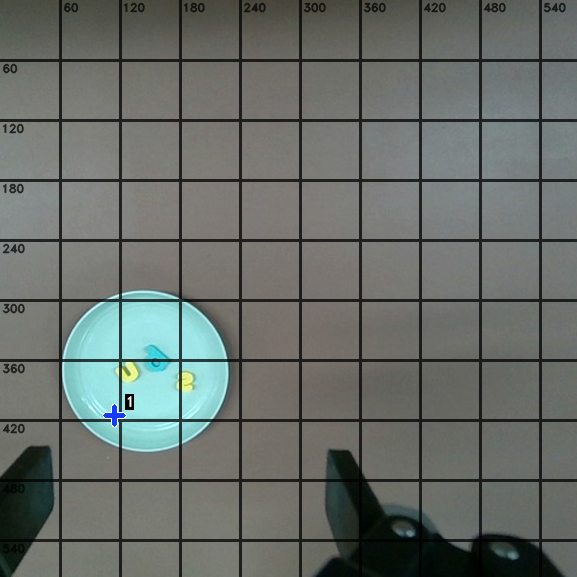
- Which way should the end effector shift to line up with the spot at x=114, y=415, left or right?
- left
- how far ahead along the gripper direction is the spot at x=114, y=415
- 0.403 meters
